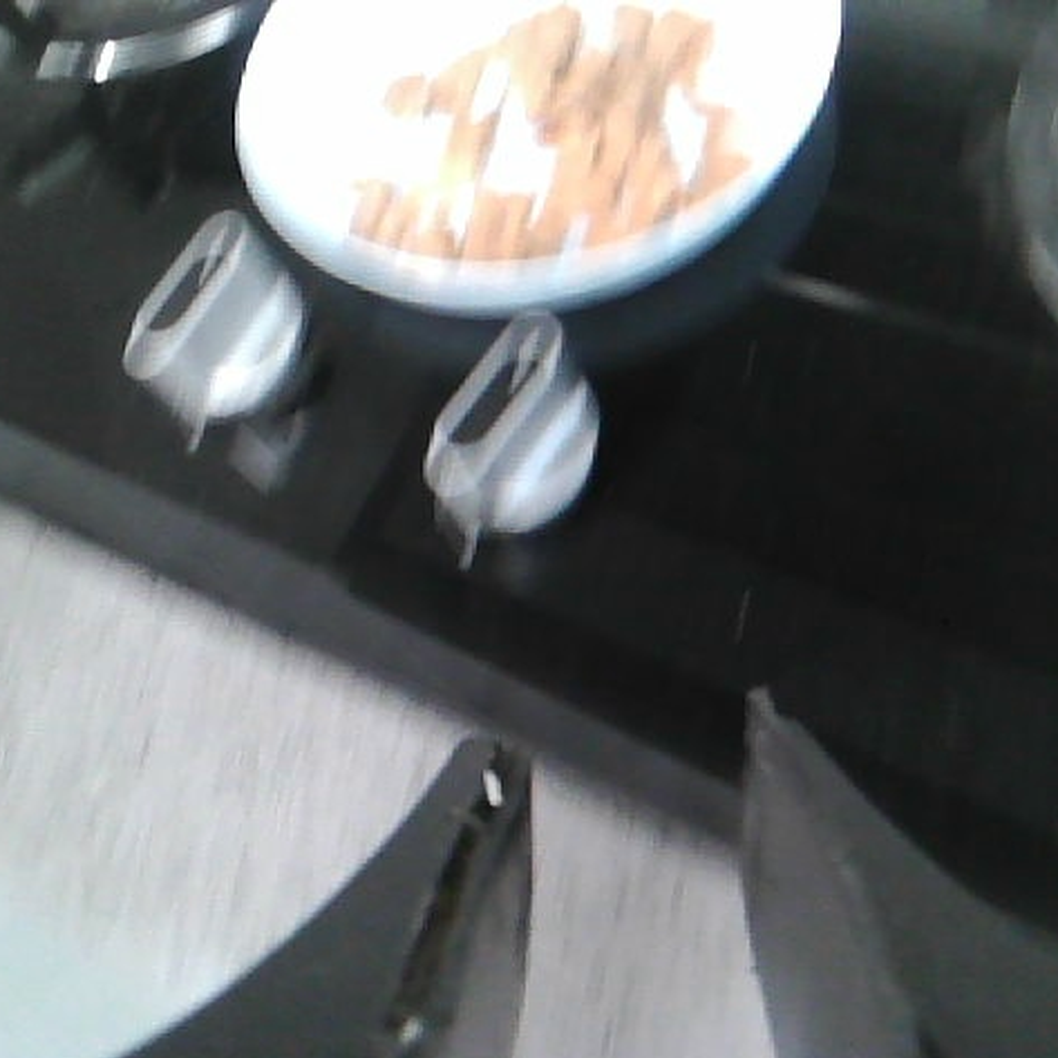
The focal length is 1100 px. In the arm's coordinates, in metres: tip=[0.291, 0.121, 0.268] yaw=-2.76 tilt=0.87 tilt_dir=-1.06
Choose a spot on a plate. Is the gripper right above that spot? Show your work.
Plate: pixel (327, 57)
Where the gripper would land: (743, 971)
Gap right in the image: about -0.113 m
Gap up in the image: about 0.280 m
Image right, in the arm's axes = (cos(yaw), sin(yaw)) = (cos(-2.76), sin(-2.76)) = (-0.928, -0.372)
Image up, in the arm's axes = (-sin(yaw), cos(yaw)) = (0.372, -0.928)
Move = gap right * image right + gap up * image up = -0.113 * (-0.928, -0.372) + 0.280 * (0.372, -0.928) = (0.209, -0.218) m
Goal = tip + move = (0.291, 0.121) + (0.209, -0.218) = (0.500, -0.097) m
Length of the move = sqrt(0.209^2 + (-0.218)^2) = 0.302 m
Lined up (within 0.02 m)? 0.302 >= 0.02, so no
